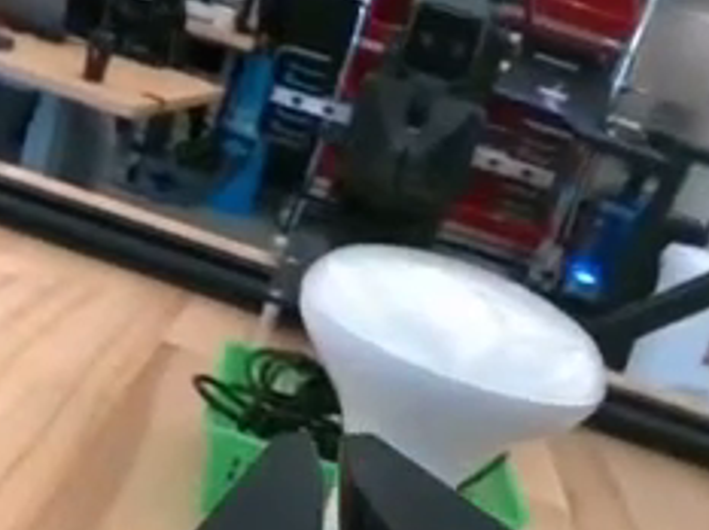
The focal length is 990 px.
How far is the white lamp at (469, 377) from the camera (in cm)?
27.6
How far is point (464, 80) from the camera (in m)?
0.582
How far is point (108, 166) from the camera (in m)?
2.574
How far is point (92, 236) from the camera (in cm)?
78.7
